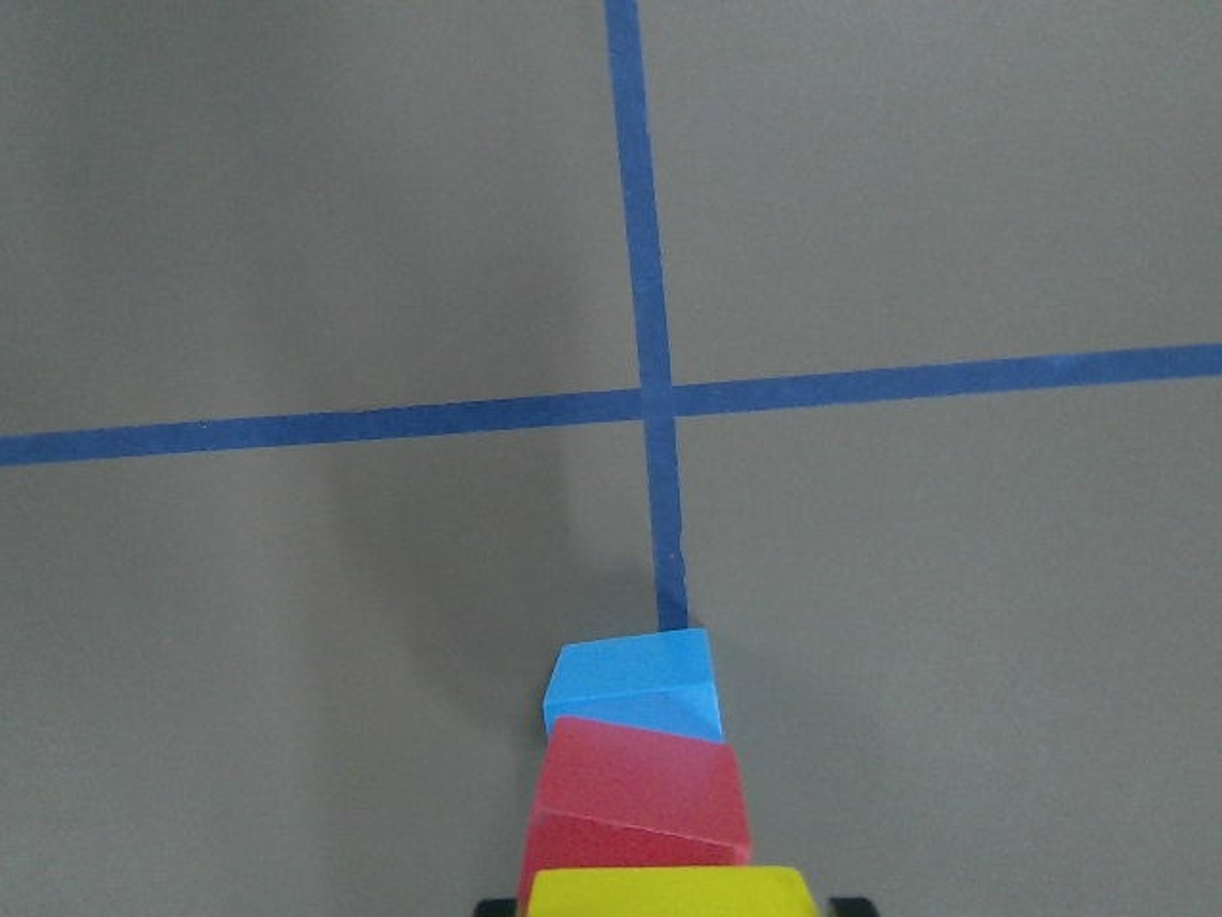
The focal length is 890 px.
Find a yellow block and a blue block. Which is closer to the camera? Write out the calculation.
Yellow block: pixel (669, 891), depth ≈ 15.5 cm
Blue block: pixel (638, 684), depth ≈ 24.7 cm
Compare the depths: 15.5 < 24.7
Closer: yellow block
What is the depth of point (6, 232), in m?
0.284
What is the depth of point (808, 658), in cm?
29.0
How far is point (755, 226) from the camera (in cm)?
27.3
